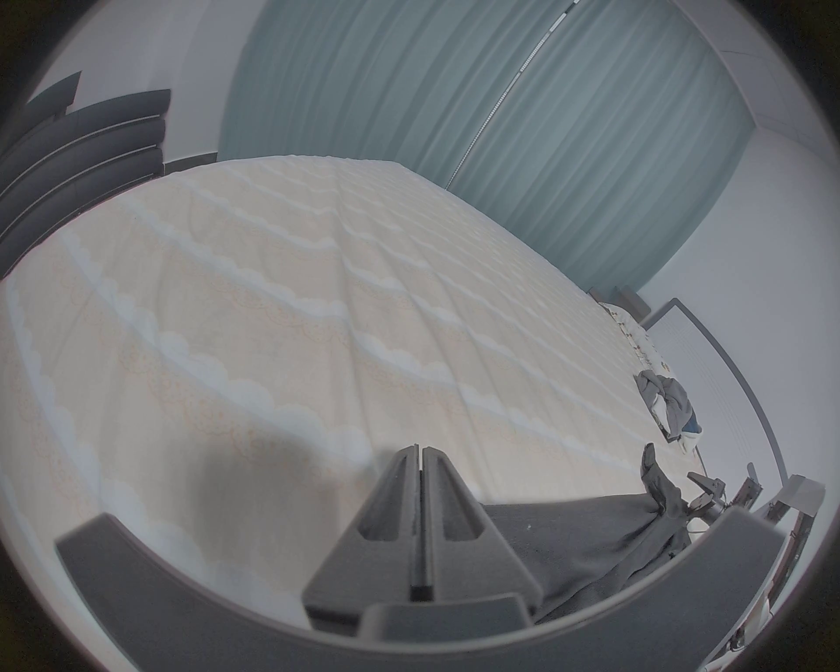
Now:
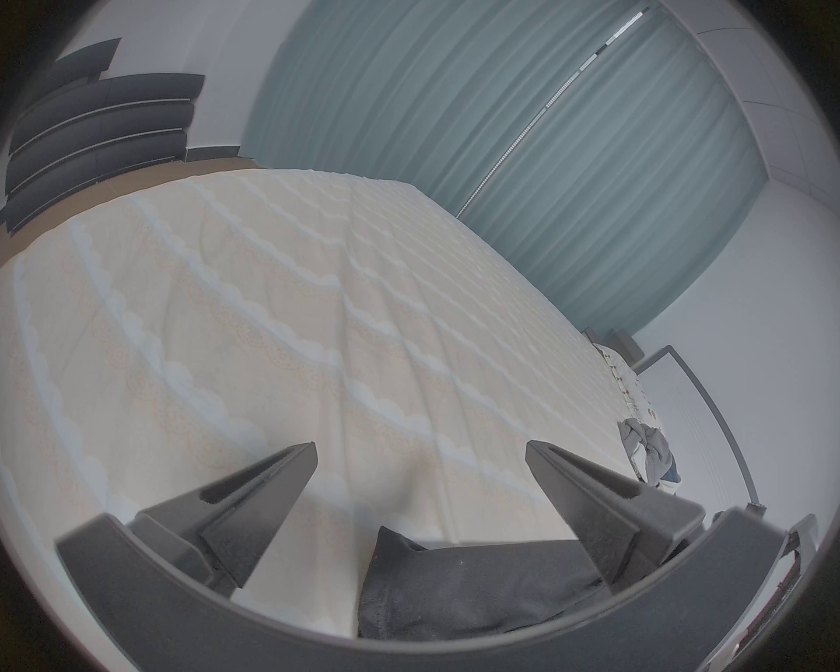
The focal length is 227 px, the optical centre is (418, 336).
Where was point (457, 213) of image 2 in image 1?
[445, 185]
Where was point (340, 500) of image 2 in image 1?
[361, 457]
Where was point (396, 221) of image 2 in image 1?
[385, 192]
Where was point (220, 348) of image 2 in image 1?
[217, 313]
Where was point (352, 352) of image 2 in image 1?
[358, 306]
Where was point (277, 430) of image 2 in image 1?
[284, 387]
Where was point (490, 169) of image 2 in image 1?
[473, 137]
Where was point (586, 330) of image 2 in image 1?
[590, 291]
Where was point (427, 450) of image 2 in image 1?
[450, 398]
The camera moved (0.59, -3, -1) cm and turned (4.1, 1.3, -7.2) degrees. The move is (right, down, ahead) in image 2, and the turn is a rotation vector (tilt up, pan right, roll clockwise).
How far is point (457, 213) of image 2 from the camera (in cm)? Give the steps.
Match in image 1: (445, 185)
Lens distortion: too large to triangulate
Depth ≈ 123.2 cm
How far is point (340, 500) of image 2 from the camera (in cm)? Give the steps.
Match in image 1: (361, 457)
Lens distortion: too large to triangulate
Depth ≈ 10.9 cm
